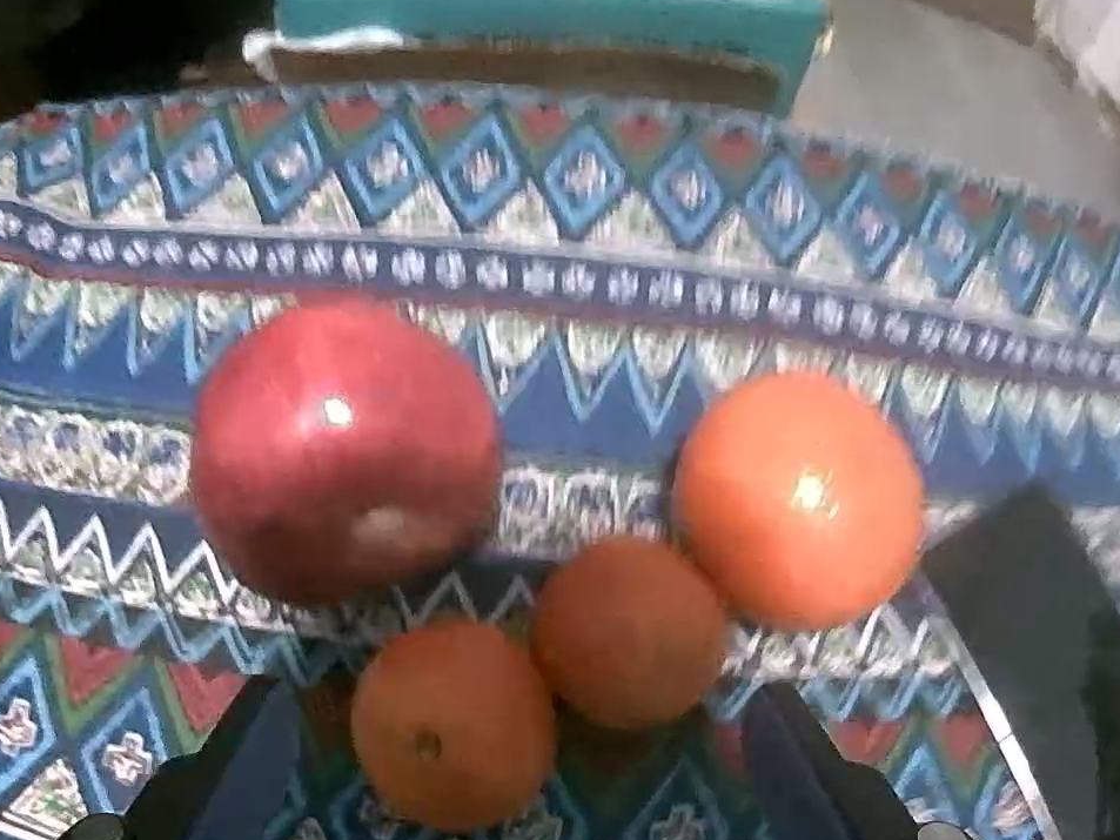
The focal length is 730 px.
What's the minimum gripper opening that fits around the orange at column 628, row 623?

Around 4.3 cm, I'd say.

how far between the orange at column 628, row 623 and the red apple at column 347, row 442

About 6.9 cm apart.

i need the depth for the orange at column 628, row 623

That's 15.1 cm.

Out of the teal bin and the red apple at column 347, row 442, which one is the farther away?

The teal bin is the more distant one.

